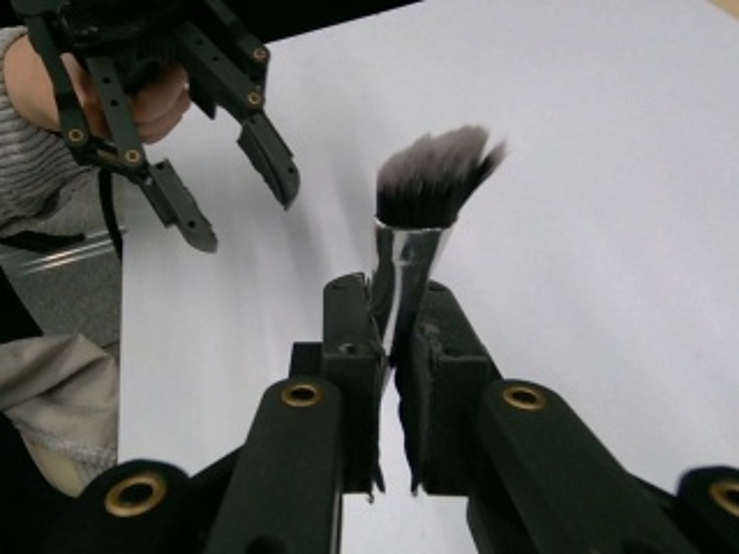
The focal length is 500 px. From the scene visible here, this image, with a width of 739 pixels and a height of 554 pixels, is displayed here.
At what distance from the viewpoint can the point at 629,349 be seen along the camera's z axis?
26.5cm

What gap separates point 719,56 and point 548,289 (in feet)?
0.830

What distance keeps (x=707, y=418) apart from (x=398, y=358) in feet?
0.711

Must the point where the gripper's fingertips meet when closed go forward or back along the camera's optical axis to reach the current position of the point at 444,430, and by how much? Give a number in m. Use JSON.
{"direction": "back", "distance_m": 0.036}

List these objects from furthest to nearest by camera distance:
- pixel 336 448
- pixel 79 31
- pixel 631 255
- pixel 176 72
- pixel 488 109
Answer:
pixel 488 109 → pixel 631 255 → pixel 176 72 → pixel 79 31 → pixel 336 448

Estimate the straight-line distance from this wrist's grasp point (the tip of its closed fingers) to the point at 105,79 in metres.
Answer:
0.176

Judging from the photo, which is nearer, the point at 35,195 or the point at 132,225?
the point at 35,195

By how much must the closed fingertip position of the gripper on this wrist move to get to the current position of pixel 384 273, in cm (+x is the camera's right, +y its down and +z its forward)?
(0.2, -0.7, -3.3)

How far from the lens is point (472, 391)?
0.250 feet

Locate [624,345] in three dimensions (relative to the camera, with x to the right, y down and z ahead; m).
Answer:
(0.130, 0.035, 0.266)

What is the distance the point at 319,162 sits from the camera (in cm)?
37.5

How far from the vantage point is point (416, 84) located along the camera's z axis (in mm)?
417

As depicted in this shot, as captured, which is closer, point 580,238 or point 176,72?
point 176,72

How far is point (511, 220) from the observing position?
0.324m

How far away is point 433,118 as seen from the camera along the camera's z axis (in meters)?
0.389

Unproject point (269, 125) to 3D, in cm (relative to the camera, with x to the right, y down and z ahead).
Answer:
(-4.5, -6.7, 21.9)

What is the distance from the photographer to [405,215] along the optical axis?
7.1 cm

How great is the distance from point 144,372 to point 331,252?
135mm

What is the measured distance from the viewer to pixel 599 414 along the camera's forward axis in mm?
247

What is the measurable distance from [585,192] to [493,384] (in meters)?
0.289

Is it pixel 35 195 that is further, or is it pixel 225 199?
pixel 225 199

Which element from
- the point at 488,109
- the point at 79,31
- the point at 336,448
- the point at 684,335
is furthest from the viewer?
the point at 488,109

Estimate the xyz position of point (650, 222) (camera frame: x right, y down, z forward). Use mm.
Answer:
(166, -32, 310)

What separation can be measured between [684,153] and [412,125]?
0.595 feet

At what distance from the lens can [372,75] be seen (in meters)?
0.433

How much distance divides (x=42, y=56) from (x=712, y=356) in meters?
0.336

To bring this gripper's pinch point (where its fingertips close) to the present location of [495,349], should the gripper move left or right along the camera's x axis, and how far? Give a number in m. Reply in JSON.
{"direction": "right", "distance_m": 0.066}
